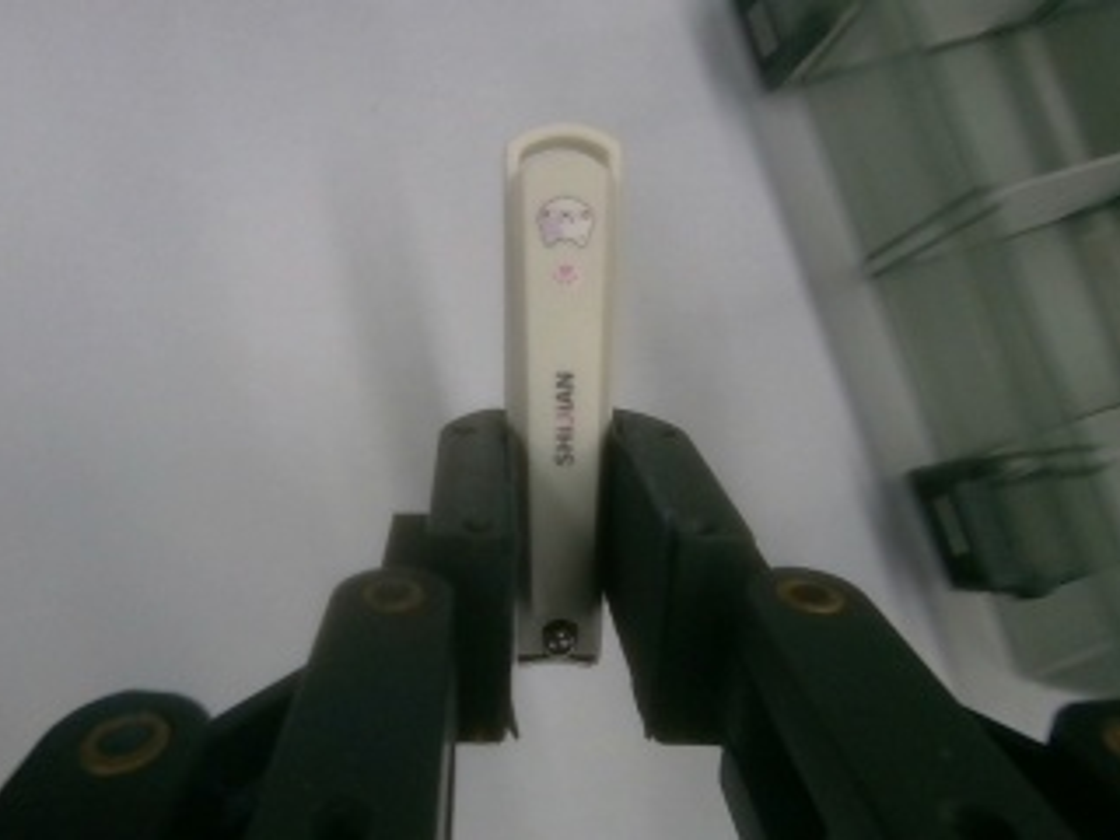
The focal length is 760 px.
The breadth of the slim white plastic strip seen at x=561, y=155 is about 11mm.
